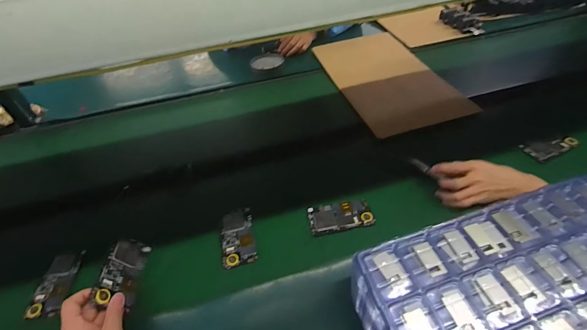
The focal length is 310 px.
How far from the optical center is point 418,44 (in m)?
1.19

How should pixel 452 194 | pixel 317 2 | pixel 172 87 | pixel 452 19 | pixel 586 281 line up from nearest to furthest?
pixel 317 2 < pixel 586 281 < pixel 452 194 < pixel 172 87 < pixel 452 19

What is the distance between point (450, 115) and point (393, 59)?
0.936 ft

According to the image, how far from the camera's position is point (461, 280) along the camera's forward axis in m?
0.36

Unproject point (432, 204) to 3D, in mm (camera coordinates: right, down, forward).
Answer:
(281, 80, 620)

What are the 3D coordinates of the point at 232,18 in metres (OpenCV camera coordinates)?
(-0.043, -0.103, 0.216)

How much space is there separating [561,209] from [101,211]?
81.7 centimetres

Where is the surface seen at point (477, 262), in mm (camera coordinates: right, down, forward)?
(225, 120, 375)

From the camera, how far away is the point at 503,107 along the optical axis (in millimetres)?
763

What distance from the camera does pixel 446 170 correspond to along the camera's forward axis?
0.59 m

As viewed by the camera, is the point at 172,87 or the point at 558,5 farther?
the point at 558,5

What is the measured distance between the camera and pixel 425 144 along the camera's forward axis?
2.419 ft

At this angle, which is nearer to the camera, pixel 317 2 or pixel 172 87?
pixel 317 2

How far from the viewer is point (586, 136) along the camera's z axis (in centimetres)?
75.8

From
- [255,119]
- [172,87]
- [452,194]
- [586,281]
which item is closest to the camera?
[586,281]

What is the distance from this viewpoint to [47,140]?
2.836 ft

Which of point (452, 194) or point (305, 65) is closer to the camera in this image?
point (452, 194)

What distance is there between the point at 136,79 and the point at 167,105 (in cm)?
25.8

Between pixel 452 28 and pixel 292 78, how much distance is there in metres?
0.64

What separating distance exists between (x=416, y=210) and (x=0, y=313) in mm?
795

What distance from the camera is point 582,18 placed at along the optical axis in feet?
3.79

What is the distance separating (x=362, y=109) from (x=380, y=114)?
5.0 cm

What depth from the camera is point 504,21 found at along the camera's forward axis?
1.15 meters
